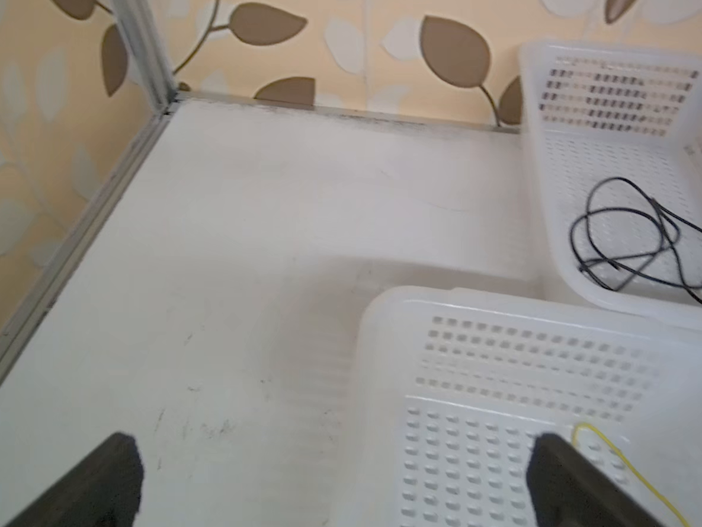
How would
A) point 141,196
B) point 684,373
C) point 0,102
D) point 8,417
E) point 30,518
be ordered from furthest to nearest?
point 141,196, point 0,102, point 8,417, point 684,373, point 30,518

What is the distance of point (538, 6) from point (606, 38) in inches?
3.71

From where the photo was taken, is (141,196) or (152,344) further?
(141,196)

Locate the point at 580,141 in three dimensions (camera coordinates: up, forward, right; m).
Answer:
(0.152, 0.525, 0.303)

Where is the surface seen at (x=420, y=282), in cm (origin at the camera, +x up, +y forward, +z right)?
(-1.6, 41.0, 7.0)

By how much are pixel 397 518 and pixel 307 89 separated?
0.505 meters

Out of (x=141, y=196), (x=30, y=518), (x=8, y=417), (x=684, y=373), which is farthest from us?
(x=141, y=196)

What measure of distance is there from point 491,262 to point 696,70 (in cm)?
33.8

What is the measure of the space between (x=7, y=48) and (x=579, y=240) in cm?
61.5

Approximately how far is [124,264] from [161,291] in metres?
0.057

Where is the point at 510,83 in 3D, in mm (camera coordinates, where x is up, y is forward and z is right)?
(226, 523, 213)

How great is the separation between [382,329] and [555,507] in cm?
18.8

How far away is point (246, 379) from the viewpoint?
352mm

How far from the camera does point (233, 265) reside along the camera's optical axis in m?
0.415

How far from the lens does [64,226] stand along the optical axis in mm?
472

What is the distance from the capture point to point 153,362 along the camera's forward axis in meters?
0.358

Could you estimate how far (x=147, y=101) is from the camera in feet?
1.884

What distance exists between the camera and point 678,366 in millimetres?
281

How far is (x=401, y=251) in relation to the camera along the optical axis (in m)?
0.430

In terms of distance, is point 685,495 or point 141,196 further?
point 141,196

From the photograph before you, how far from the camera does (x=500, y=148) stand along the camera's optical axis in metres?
0.519

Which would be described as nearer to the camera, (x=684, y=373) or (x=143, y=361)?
(x=684, y=373)

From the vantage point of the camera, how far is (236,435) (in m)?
0.328
